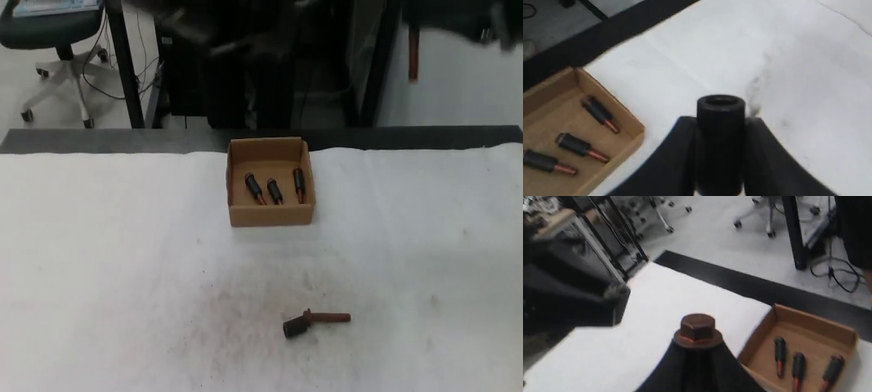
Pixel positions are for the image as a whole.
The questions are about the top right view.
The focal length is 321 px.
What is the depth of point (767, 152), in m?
0.089
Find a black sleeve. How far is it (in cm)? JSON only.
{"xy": [720, 154], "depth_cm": 10.6}
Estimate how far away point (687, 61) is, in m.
0.590
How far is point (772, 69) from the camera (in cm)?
62.8
